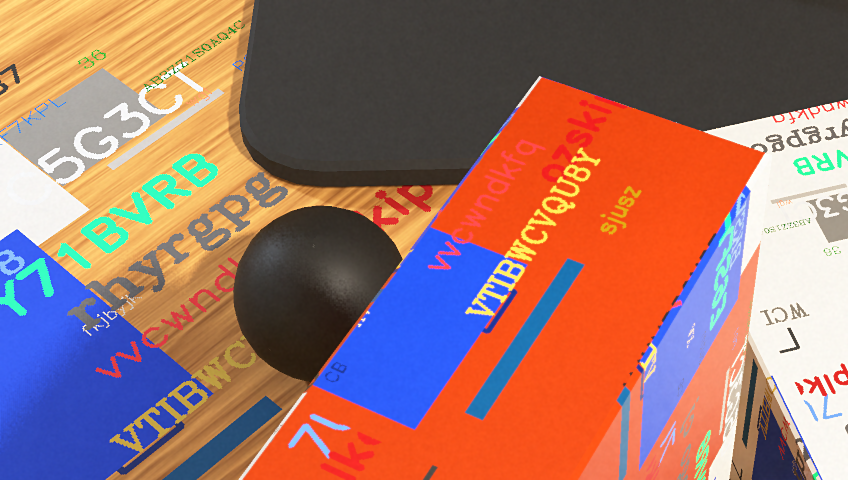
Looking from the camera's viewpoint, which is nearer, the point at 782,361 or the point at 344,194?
the point at 782,361

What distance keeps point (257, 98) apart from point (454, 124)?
0.057 meters

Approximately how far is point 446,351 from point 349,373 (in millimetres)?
13

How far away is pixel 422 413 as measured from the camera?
0.214 meters

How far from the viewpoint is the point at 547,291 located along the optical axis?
0.226 meters

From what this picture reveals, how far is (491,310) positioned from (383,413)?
21 millimetres

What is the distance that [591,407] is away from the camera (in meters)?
0.213

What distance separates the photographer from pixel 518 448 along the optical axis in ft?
0.687

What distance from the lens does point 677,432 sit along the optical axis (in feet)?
0.818

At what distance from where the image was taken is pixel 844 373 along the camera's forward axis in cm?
34.6

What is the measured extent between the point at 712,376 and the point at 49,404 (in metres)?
0.213

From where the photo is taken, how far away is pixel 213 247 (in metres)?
0.451

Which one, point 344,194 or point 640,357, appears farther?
point 344,194

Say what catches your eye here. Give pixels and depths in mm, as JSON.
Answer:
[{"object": "ball", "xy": [309, 284], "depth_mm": 389}]

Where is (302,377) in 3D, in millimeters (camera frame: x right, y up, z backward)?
(-29, -33, -403)

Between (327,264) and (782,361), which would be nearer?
(782,361)

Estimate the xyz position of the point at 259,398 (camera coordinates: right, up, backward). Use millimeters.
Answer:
(-41, -39, -417)

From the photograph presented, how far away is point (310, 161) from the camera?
45.7 centimetres
